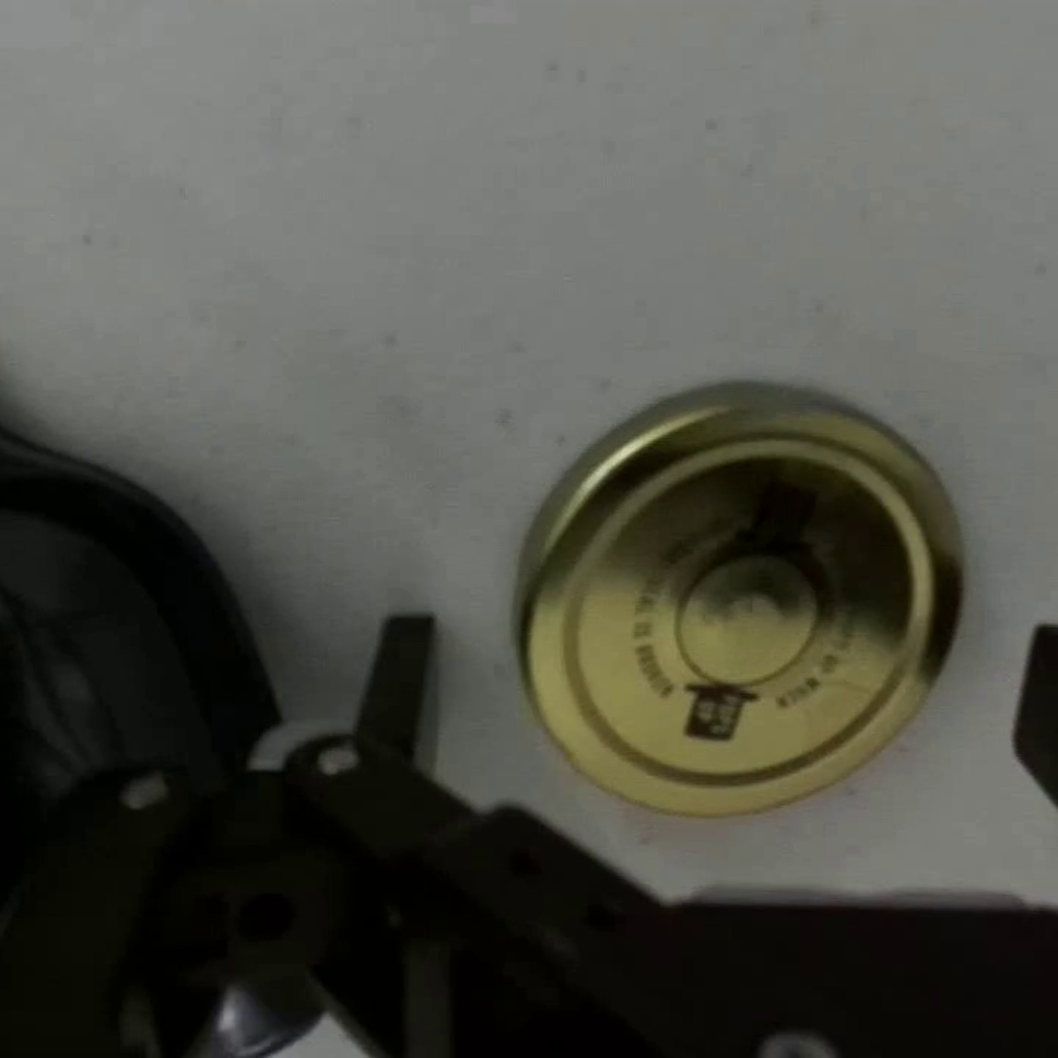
Query: Would the gold disc be too wide to fit between fingers spread 3 centimeters apart?
Result: yes
Query: Move the gold disc, not the camera: which way, horizontally, gets it centred in the image?
Result: left
Query: i want the spoon located at (28, 659) where the gold disc located at (739, 556) is. how far left/right, up/down and forward/back in camera terms?
Result: right: 8.9 centimeters / up: 1.2 centimeters / forward: 2.9 centimeters
